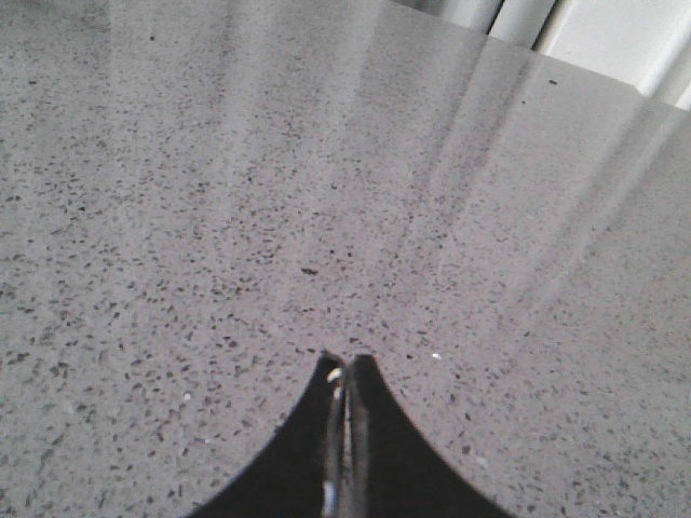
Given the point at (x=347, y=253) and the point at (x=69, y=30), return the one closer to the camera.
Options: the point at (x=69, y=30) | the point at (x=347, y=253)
the point at (x=347, y=253)
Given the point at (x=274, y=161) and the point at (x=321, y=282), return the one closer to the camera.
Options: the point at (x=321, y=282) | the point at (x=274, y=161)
the point at (x=321, y=282)
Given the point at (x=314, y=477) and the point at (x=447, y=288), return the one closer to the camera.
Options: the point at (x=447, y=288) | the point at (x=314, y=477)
the point at (x=314, y=477)
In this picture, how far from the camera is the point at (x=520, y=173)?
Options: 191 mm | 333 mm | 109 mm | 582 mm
333 mm
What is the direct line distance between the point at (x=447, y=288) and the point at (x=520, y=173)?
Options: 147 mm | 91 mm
147 mm
